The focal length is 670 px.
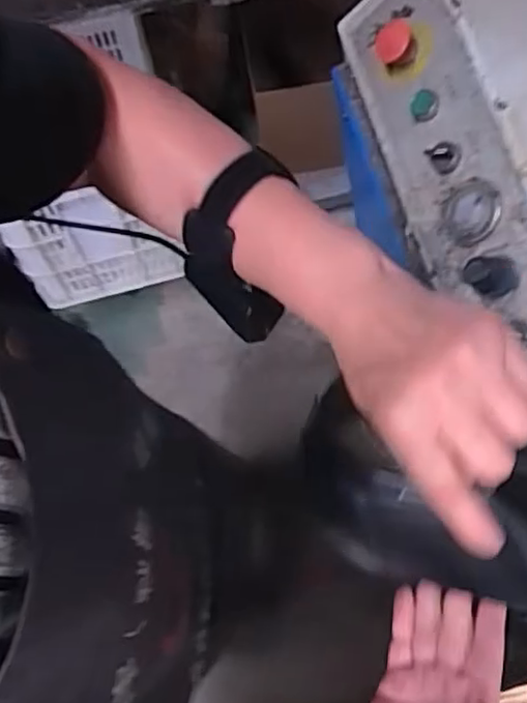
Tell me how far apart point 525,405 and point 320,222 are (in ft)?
0.470

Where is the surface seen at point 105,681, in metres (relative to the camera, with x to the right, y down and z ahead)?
(-0.079, 0.166, 0.324)

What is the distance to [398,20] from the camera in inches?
27.23

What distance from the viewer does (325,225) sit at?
1.182 ft

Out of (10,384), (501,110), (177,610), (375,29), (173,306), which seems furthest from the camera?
(173,306)

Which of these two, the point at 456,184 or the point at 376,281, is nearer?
the point at 376,281

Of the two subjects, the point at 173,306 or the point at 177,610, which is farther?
the point at 173,306

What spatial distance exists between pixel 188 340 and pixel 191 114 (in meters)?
1.145

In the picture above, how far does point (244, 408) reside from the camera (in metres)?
1.404

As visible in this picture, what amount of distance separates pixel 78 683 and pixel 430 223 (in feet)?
1.716

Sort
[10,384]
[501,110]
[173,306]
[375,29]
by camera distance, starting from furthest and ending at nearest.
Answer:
[173,306] → [375,29] → [501,110] → [10,384]

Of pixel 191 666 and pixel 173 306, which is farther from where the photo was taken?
pixel 173 306

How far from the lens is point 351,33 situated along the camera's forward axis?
746 mm

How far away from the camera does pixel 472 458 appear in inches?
11.76

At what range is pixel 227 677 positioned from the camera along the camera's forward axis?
4.367ft

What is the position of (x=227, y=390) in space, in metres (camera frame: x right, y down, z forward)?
(-0.076, 0.086, 1.420)

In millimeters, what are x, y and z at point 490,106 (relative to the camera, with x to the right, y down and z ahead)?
(212, -227, 634)

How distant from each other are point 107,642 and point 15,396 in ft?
0.434

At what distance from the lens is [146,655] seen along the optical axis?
366 mm

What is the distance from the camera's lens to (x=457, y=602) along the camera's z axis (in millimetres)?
398

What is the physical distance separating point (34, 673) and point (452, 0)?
66.9 cm

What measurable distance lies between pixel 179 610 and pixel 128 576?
0.093 m

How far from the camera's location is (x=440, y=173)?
0.658 m
